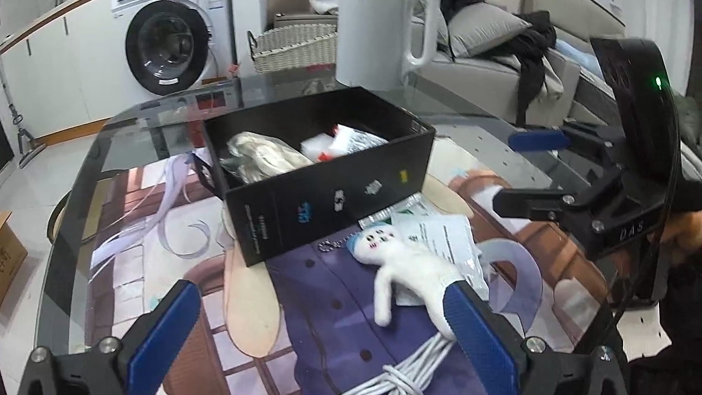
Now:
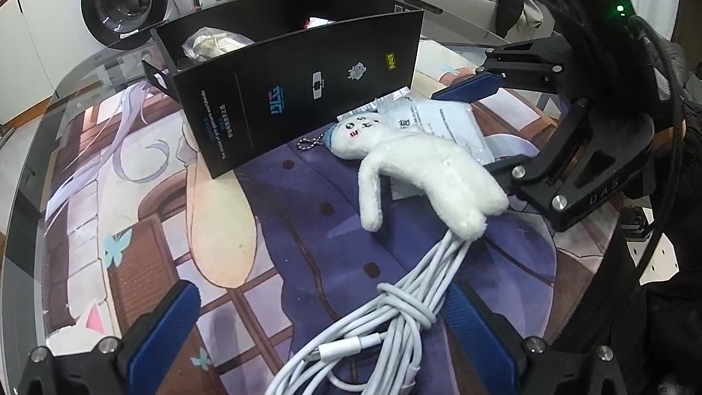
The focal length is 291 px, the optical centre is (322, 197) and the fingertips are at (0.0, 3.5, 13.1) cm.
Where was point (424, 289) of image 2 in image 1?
[416, 372]
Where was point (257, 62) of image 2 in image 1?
[291, 184]
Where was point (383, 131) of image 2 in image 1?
[397, 246]
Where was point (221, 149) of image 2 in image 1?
[256, 246]
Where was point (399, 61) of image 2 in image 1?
[411, 175]
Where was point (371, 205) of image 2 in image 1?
[383, 306]
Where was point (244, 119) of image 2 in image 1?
[277, 225]
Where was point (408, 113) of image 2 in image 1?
[417, 228]
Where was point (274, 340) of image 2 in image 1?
out of view
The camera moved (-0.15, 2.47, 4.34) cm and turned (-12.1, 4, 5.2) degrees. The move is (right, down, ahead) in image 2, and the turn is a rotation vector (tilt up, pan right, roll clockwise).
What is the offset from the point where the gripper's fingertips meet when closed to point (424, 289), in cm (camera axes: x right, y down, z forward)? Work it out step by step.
In image 1: (416, 372)
Lens distortion: too large to triangulate
Estimated depth ~ 10.9 cm
Right of the camera ~ 4.1 cm
Down from the camera ~ 3.7 cm
From the fingertips = (right, down, depth) - fingertips = (4.1, 3.7, 10.9) - (0.0, 3.5, 13.1) = (4.1, 0.2, -2.2) cm
Between the fingers? maybe
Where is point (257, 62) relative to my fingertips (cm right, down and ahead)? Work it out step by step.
In image 1: (291, 184)
Lens distortion: too large to triangulate
Estimated depth ~ 13.6 cm
Right of the camera ~ -3.3 cm
Down from the camera ~ -6.9 cm
From the fingertips = (right, down, depth) - fingertips = (-3.3, -6.9, 13.6) - (0.0, 3.5, 13.1) = (-3.3, -10.4, 0.5) cm
Between the fingers? no
